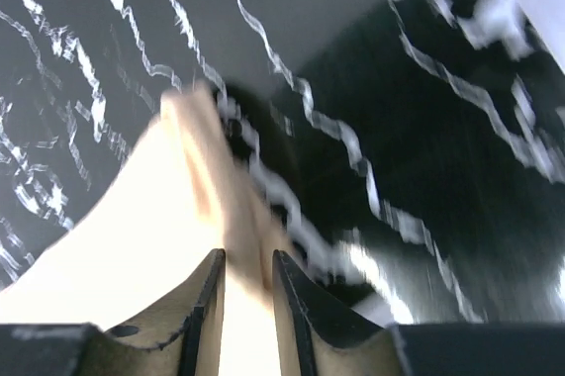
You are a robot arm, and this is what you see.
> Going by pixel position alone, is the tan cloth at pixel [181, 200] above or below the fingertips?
above
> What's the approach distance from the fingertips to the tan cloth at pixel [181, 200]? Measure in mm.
36 millimeters
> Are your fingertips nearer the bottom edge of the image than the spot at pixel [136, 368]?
no
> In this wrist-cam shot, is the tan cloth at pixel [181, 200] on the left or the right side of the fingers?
left
